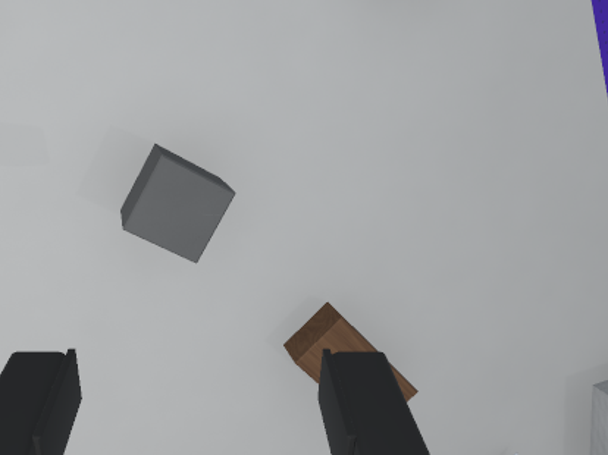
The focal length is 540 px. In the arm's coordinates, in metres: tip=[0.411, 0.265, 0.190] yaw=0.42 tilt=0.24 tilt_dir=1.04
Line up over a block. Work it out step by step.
Block: pixel (175, 204)
Spot straight below the gripper: (159, 242)
Error right in the picture ~ 0.008 m
Error up in the picture ~ 0.017 m
Picture right, in the arm's axes = (cos(yaw), sin(yaw)) = (cos(0.42), sin(0.42)) = (0.913, 0.408)
Picture up, in the arm's axes = (-sin(yaw), cos(yaw)) = (-0.408, 0.913)
Move = error right * picture right + error up * picture up = 0.008 * (0.913, 0.408) + 0.017 * (-0.408, 0.913) = (0.000, 0.019) m
Goal = tip + move = (0.411, 0.265) + (0.000, 0.019) = (0.411, 0.284) m
Distance to move = sqrt(0.000**2 + 0.019**2) = 0.019 m
Already lined up (within 0.02 m)? 0.019 < 0.02, so yes
